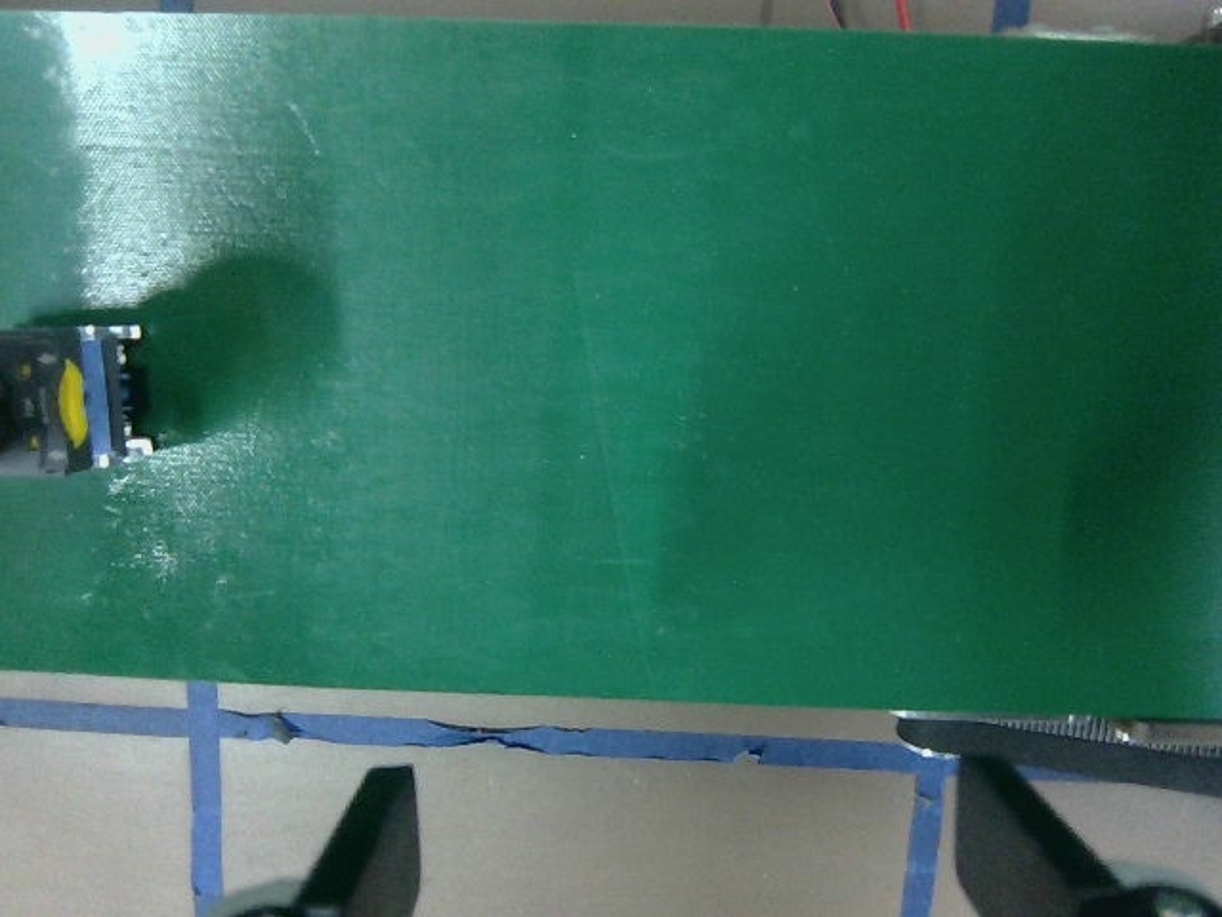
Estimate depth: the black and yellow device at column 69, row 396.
18.3 cm
